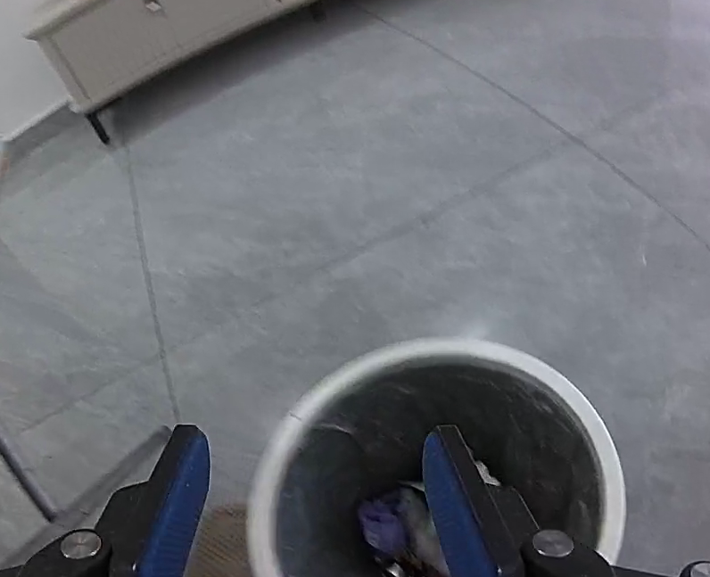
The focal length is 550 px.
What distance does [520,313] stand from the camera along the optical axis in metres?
0.726

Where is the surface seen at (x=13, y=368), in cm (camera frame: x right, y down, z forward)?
(-67.1, 15.7, 92.6)

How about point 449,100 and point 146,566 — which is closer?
point 146,566

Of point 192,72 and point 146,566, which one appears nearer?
point 146,566

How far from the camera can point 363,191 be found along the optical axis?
0.972m

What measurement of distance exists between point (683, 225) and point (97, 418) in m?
0.977

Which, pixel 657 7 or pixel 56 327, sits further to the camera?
pixel 657 7

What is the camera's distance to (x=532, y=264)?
0.773m

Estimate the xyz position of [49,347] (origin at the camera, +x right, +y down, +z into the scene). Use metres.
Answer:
(-0.585, 0.112, 0.935)

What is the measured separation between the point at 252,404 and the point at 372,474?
31.6 centimetres

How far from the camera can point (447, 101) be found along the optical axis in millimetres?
1095

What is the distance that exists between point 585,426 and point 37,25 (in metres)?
1.488

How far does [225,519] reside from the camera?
622 mm

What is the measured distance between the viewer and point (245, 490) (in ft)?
2.162

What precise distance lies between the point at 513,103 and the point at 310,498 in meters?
0.897

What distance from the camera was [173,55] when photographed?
1349 mm

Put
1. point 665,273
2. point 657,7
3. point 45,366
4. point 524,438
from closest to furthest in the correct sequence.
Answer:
1. point 524,438
2. point 665,273
3. point 45,366
4. point 657,7

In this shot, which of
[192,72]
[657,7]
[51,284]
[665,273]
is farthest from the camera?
[192,72]

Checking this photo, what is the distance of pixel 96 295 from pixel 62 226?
0.343 metres

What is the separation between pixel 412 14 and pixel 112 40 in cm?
82.8

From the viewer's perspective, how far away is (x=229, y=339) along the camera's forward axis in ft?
2.725

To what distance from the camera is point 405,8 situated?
1.458 meters

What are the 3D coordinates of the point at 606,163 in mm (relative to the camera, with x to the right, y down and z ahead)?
(438, -217, 867)
